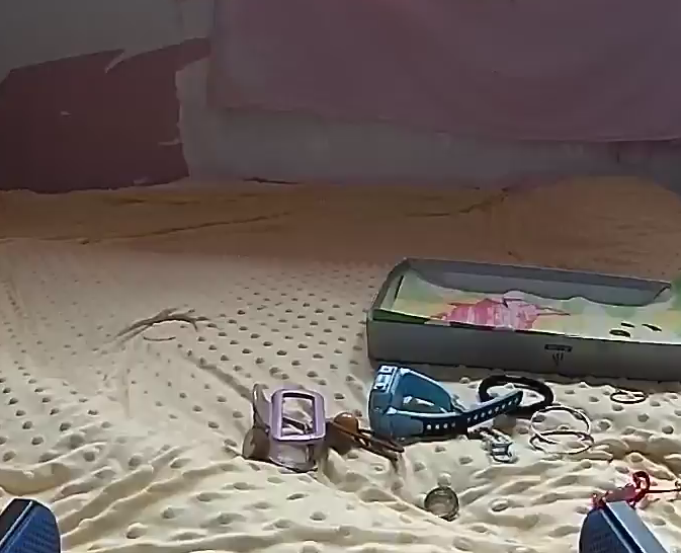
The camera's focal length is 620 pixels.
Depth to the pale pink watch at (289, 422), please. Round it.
0.41 meters
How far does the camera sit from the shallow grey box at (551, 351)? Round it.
0.50 meters
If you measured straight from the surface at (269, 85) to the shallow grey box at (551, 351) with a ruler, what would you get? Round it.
1.10 meters
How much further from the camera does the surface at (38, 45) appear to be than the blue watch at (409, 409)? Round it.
1.00 meters
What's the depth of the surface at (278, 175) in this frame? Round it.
1.49 meters
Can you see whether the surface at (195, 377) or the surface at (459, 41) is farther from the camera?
the surface at (459, 41)
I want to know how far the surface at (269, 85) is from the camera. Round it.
1.41 meters
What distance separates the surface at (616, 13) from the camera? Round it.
1.27 meters
